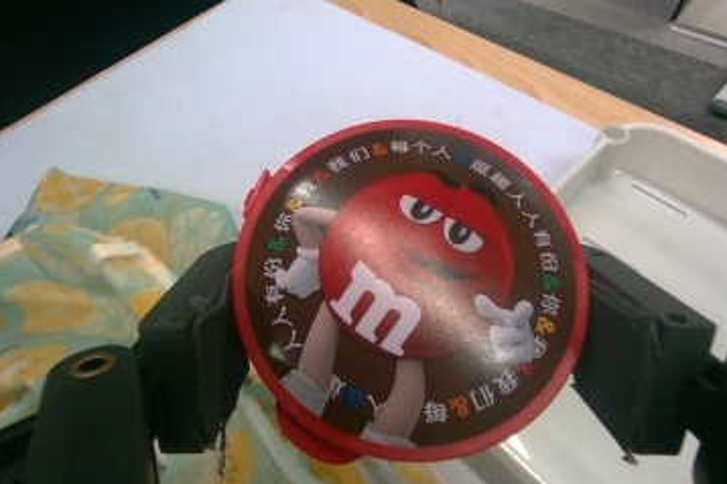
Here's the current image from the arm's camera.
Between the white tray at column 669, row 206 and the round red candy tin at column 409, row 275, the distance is 10.3 inches.
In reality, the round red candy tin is 2.5 inches wide.
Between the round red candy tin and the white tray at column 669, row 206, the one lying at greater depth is the white tray.
